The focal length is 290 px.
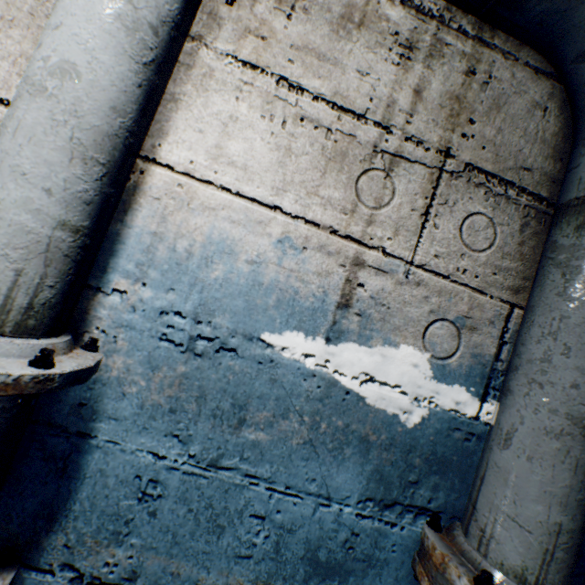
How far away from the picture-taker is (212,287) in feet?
2.43

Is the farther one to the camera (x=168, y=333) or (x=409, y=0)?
(x=409, y=0)

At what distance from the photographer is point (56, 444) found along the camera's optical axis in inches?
27.0

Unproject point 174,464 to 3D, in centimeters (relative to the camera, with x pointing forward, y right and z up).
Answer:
(72, -29, -42)

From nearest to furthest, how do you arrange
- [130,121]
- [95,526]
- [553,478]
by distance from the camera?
[130,121] → [553,478] → [95,526]

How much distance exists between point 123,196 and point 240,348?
47 centimetres

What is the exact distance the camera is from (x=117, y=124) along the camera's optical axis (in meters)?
0.59

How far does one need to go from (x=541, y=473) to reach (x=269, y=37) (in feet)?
4.12

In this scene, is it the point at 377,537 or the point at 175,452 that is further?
the point at 377,537

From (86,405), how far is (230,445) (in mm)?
357

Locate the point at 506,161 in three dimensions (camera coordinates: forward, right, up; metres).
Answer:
(0.86, 0.63, 0.38)

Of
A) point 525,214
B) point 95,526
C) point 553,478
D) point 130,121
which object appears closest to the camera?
point 130,121

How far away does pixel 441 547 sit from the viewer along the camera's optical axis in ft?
2.32

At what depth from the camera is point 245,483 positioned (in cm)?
74

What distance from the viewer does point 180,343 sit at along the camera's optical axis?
0.73 meters

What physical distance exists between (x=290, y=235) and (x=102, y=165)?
0.43 metres

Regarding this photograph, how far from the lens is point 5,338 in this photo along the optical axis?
53 cm

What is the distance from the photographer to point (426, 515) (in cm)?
79

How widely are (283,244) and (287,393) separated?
0.39 m

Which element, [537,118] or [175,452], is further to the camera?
[537,118]

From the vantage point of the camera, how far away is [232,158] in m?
0.76

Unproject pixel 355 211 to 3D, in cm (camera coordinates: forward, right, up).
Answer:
(79, 17, 22)

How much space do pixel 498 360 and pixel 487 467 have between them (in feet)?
0.92
